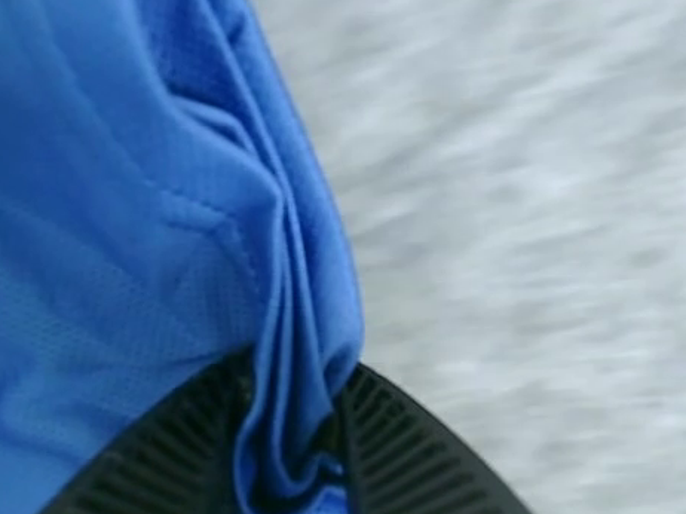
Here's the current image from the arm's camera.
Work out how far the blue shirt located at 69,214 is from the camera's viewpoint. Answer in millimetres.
106
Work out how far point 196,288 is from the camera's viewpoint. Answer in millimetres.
110
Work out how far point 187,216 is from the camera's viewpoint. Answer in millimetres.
103
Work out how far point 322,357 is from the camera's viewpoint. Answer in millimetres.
111
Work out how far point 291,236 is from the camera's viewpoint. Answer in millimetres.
103
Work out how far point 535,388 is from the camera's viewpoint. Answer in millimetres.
121
